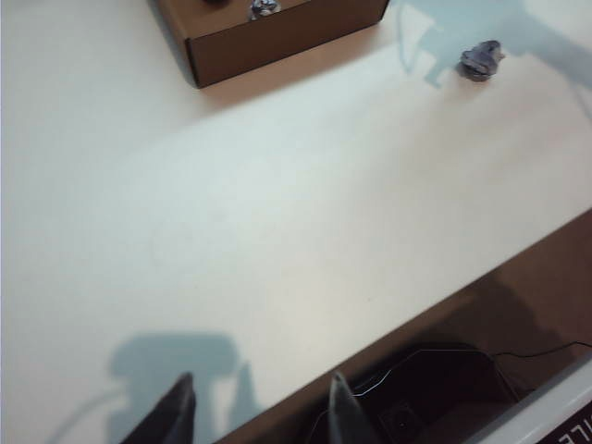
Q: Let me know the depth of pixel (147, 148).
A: Pixel (147, 148) sits about 14.7 inches away.
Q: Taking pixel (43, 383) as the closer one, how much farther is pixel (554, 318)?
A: 30.7 inches, approximately.
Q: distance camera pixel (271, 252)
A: Depth: 13.9 inches.
